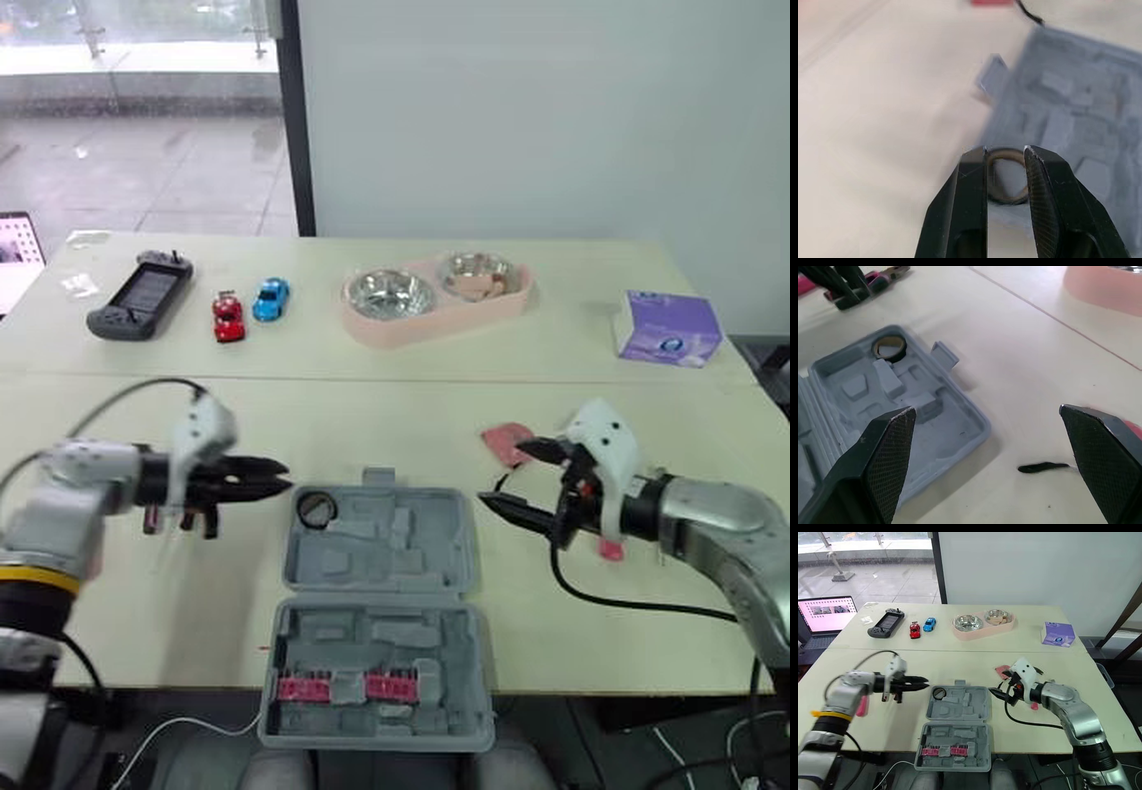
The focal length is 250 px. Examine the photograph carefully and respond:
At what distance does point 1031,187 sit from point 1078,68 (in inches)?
7.89

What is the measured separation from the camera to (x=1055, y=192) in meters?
0.064

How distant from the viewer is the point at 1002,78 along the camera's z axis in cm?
21.0

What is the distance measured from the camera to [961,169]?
0.074 meters

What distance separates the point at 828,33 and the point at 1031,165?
0.285m

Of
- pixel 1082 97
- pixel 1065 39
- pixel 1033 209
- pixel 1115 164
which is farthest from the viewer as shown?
pixel 1065 39

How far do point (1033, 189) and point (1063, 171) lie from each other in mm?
16

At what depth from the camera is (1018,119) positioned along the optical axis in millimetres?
204

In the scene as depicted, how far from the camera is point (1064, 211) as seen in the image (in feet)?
0.195

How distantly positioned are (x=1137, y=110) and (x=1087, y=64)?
0.070 metres

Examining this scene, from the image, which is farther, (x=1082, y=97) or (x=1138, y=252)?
(x=1082, y=97)

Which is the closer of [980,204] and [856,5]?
[980,204]

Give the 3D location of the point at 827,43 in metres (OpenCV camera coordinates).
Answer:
(-0.148, -0.089, 0.270)

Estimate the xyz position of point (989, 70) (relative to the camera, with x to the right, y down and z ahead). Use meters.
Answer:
(0.016, -0.047, 0.206)

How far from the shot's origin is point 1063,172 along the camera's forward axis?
71 millimetres

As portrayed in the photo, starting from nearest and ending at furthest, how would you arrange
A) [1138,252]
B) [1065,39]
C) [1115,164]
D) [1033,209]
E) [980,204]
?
1. [980,204]
2. [1033,209]
3. [1138,252]
4. [1115,164]
5. [1065,39]

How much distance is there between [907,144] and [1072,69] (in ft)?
0.567

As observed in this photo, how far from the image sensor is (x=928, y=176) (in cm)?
18.3

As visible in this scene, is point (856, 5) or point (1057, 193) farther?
point (856, 5)

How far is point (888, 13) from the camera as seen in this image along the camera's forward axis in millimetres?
305

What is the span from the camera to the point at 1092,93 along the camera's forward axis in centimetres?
22.4

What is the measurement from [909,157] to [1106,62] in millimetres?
211

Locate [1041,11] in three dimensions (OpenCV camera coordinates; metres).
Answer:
(0.088, -0.145, 0.310)
